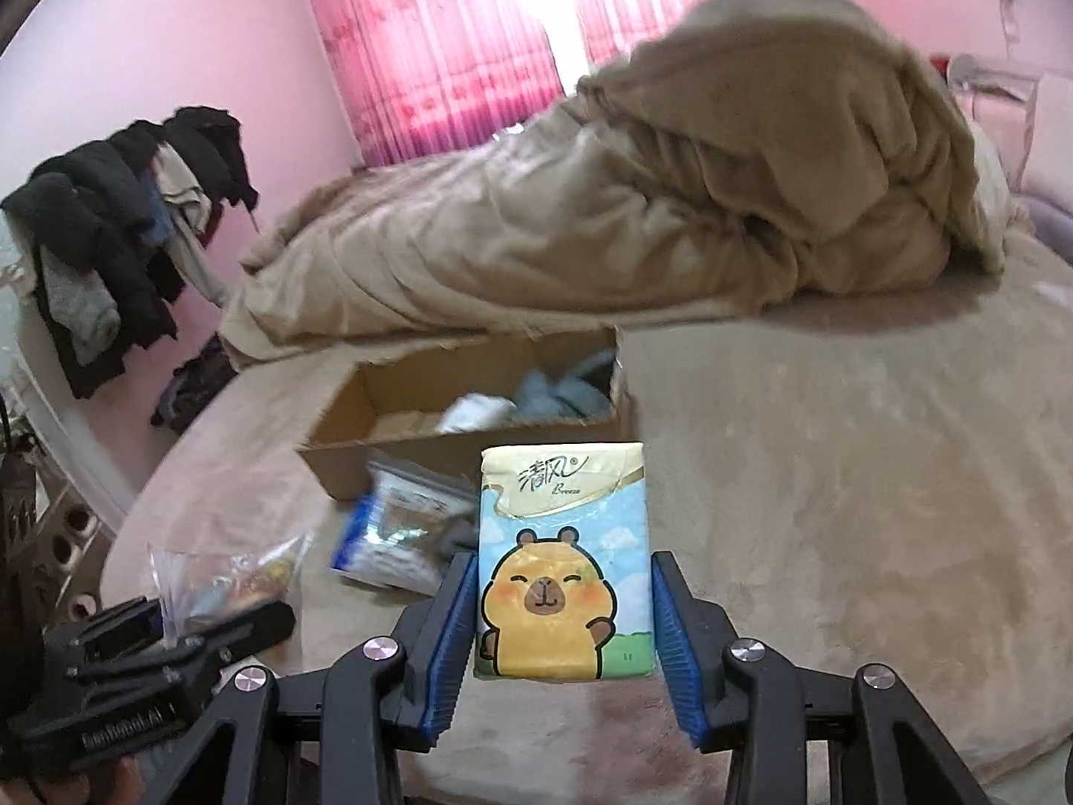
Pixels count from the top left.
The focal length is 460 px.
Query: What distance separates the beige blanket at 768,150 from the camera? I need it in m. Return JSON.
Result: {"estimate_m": 0.327}
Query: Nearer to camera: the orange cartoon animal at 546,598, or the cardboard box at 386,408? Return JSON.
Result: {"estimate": "orange cartoon animal"}
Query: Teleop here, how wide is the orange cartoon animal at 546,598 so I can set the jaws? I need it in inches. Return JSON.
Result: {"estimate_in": 1.3}
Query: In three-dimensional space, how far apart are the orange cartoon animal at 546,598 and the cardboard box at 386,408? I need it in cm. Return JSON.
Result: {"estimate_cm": 37.6}
